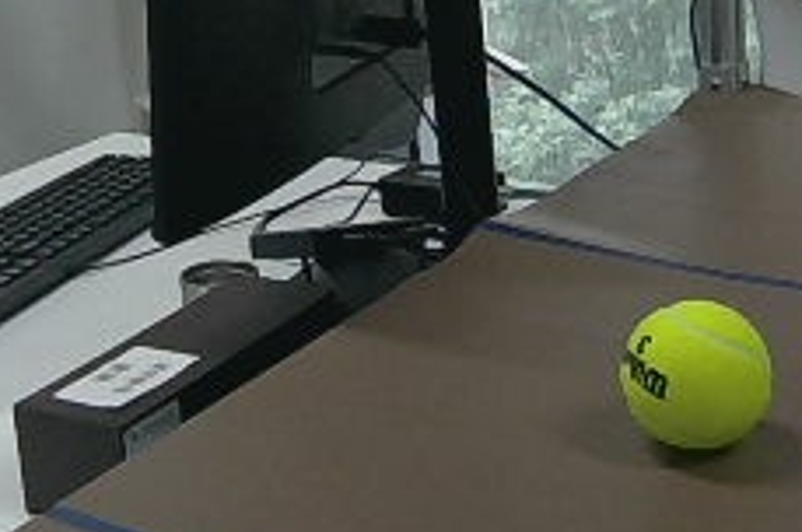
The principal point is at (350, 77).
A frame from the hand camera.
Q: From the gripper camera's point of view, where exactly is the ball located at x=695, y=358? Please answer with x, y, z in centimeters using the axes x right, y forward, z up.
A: 15.4, 72.6, -12.6
